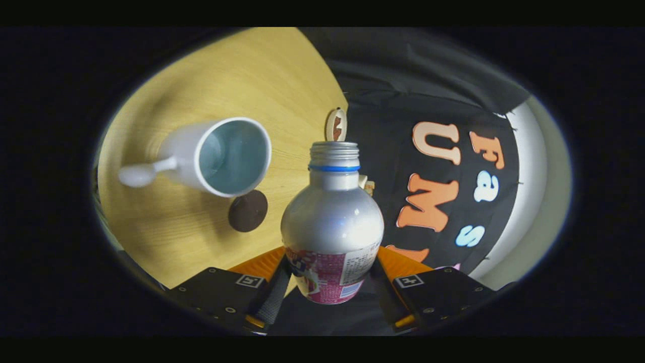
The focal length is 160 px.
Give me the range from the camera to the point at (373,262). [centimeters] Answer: 11.1 centimeters
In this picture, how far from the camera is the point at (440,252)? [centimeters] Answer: 65.4 centimeters
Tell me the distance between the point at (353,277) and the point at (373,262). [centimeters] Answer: 2.4 centimeters
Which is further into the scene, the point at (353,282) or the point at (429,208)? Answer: the point at (429,208)
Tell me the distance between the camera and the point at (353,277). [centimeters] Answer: 9.6 centimeters
